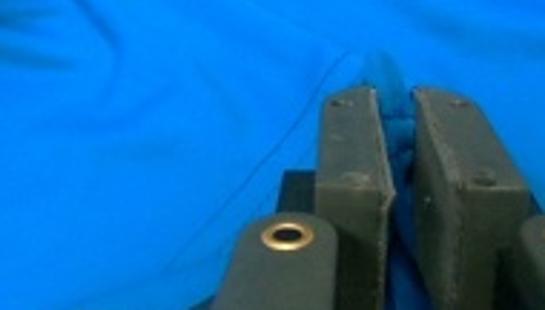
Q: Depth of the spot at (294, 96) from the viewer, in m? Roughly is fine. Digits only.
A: 0.15
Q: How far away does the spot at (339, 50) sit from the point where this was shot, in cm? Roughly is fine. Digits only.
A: 15
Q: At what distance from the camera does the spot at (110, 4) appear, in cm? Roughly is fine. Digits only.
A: 17
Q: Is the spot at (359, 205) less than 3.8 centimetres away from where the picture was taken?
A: Nope.
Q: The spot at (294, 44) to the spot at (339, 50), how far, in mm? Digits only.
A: 12
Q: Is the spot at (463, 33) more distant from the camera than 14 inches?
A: Nope.
